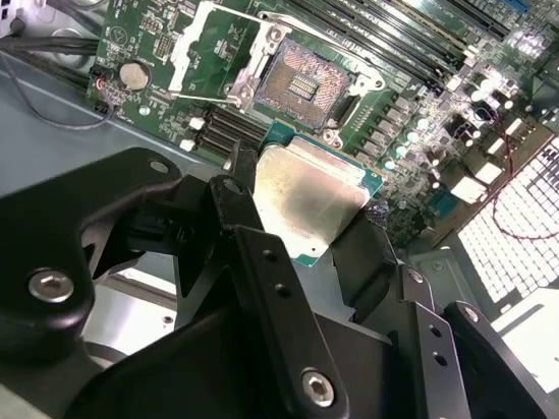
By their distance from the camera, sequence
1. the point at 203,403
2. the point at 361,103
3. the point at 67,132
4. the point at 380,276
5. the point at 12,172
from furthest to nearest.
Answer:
the point at 361,103, the point at 67,132, the point at 12,172, the point at 380,276, the point at 203,403

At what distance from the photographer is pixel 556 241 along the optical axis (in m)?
0.245

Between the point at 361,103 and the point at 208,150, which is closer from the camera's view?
the point at 361,103

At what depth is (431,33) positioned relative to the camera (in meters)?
0.274

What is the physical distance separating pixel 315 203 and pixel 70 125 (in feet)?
0.701

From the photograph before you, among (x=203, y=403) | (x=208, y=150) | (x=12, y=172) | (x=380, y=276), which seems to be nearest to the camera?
(x=203, y=403)

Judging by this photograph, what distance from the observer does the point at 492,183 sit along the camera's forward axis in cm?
31.0

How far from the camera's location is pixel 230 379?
2.62 inches

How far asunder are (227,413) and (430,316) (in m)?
0.059

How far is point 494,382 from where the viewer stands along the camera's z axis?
97mm

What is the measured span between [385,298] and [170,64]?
0.802 ft

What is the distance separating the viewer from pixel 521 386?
0.091m

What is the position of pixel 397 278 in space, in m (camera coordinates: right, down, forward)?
(0.035, 0.020, 0.119)

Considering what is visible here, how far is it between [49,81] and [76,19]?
0.179 ft

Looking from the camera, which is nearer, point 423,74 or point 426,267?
point 423,74

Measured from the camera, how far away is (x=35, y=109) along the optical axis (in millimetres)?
273

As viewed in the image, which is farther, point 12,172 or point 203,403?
point 12,172

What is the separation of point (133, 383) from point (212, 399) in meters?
0.012

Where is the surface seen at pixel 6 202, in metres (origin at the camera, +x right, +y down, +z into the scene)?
(-0.049, -0.001, 0.071)

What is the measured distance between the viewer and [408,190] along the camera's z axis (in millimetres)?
349

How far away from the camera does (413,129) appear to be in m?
0.316

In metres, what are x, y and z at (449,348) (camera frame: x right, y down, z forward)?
(0.039, 0.032, 0.091)

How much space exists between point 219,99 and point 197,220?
217 millimetres
